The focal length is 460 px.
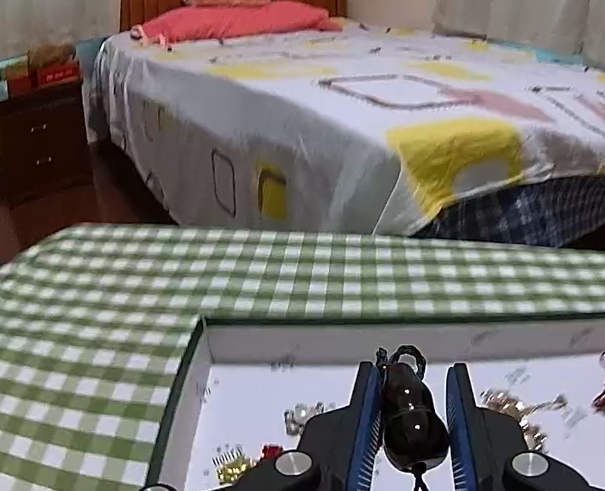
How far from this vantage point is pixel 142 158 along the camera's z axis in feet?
4.455

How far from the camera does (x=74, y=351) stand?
0.299m

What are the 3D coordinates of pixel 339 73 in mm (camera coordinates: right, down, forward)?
(56, -311, 786)

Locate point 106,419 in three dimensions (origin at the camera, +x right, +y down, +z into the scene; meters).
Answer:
(-0.125, 0.100, 0.245)

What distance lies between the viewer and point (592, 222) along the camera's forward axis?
800mm

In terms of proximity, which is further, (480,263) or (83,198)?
(83,198)

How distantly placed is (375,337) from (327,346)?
0.098 feet

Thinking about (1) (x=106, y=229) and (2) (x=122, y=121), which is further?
(2) (x=122, y=121)

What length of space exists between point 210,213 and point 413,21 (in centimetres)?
185.6

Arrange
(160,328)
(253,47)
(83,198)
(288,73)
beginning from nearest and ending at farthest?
(160,328), (288,73), (253,47), (83,198)

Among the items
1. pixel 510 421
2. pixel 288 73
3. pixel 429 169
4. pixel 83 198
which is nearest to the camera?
pixel 510 421

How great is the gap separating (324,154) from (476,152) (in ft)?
0.592

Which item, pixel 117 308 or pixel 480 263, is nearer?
pixel 117 308

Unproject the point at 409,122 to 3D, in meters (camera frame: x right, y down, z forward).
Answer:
(0.121, -0.145, 0.511)

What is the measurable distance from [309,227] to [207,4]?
1.767 m

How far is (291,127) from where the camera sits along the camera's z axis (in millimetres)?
587

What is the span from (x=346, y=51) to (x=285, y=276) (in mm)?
971

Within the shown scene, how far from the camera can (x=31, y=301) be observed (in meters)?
0.369

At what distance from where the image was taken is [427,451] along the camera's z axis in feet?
0.318

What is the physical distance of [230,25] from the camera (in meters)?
1.797

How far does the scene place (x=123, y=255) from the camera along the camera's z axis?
0.440m

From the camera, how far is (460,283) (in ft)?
1.229

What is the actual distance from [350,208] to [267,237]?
102 millimetres
